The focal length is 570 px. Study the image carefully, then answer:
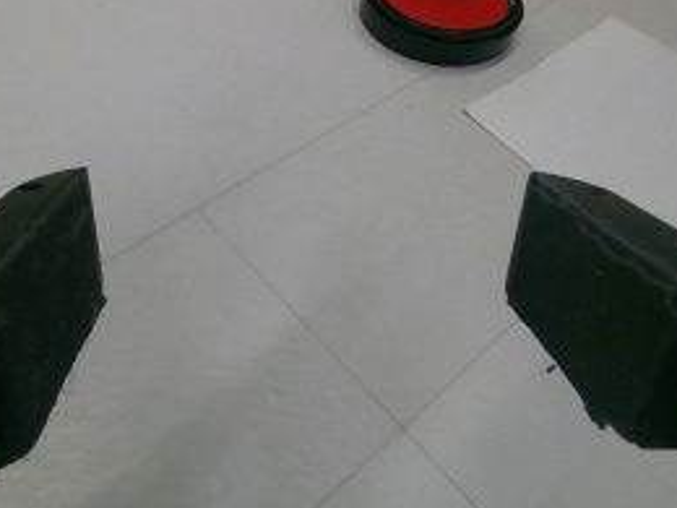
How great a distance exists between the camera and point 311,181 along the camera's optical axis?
196mm

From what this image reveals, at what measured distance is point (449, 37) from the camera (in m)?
0.23

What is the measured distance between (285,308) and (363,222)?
0.138 ft

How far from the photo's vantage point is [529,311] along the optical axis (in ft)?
0.35

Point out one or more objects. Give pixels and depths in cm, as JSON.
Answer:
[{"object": "disc", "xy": [438, 1], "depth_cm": 24.7}, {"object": "sheet", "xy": [654, 115], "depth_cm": 24.2}]

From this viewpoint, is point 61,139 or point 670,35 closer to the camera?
point 61,139

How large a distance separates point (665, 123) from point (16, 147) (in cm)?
24.6

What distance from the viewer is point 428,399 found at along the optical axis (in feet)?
0.52

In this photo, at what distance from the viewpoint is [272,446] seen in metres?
0.14

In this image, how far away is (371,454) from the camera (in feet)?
0.48

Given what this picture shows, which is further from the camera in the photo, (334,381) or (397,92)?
(397,92)

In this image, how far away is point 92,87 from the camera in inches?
8.09

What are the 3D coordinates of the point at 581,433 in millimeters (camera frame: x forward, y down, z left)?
(160, 48, -65)

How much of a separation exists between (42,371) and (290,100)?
16.0cm

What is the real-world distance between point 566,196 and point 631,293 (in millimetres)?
21

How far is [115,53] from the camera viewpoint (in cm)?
21.8

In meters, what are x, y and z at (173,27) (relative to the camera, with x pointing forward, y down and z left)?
(0.232, -0.096, 0.070)

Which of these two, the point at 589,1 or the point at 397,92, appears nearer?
the point at 397,92
